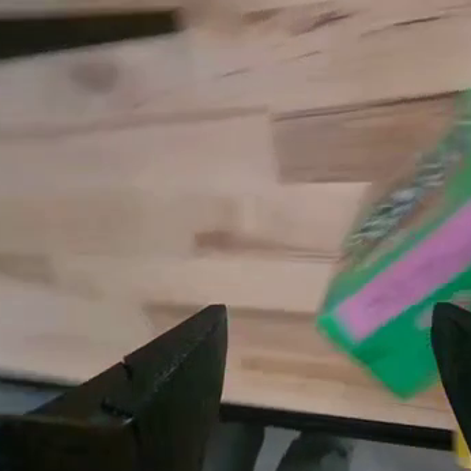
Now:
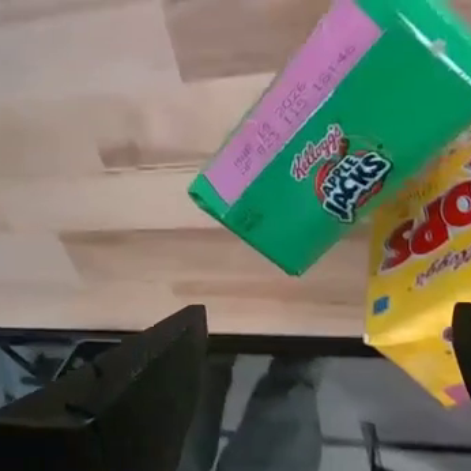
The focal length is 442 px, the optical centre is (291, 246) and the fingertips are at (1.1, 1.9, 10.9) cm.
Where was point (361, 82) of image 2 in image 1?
out of view
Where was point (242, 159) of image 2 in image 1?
[373, 306]
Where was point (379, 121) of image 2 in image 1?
out of view
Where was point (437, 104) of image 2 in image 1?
out of view
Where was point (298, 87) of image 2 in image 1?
[434, 258]
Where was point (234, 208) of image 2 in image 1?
[362, 344]
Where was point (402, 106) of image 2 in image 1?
out of view
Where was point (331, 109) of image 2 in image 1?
[464, 280]
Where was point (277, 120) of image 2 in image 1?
[410, 280]
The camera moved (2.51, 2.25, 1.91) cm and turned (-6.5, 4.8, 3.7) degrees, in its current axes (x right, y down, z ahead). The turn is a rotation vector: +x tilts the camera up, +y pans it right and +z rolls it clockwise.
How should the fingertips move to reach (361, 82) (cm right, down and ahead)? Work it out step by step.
In image 1: out of view, so can't triangulate
Depth by eye: about 9.0 cm
Right of the camera = (x - centre x) * depth / focal length = (361 - 291) * 9.0 / 442 = 1.4 cm
Down from the camera = (y - centre y) * depth / focal length = (82 - 246) * 9.0 / 442 = -3.3 cm
Offset = (right, down, depth) - fingertips = (1.4, -3.3, 9.0) - (1.1, 1.9, 10.9) = (0.3, -5.2, -1.9) cm
Between the fingers? no
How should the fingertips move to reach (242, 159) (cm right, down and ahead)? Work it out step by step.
In image 1: (373, 306)
Lens distortion: small
Without the rotation = (373, 306) rotated by (6.5, -4.8, -3.7) degrees = (337, 251)
Shift in x = 337 - 242 = 95 px
Pixels from centre = 337 - 291 = 46 px
Depth = (focal length * move right - pixels from centre * move ahead) / shift = (442 * 2.51 - 46 * 1.91) / 95 = (1109.42 - 87.86) / 95 = 1021.56 / 95 = 10.8 cm
Right of the camera = (x - centre x) * depth / focal length = (242 - 291) * 10.8 / 442 = -1.2 cm
Down from the camera = (y - centre y) * depth / focal length = (159 - 246) * 10.8 / 442 = -2.1 cm
Offset = (right, down, depth) - fingertips = (-1.2, -2.1, 10.8) - (1.1, 1.9, 10.9) = (-2.3, -4.0, -0.1) cm
Between the fingers? no
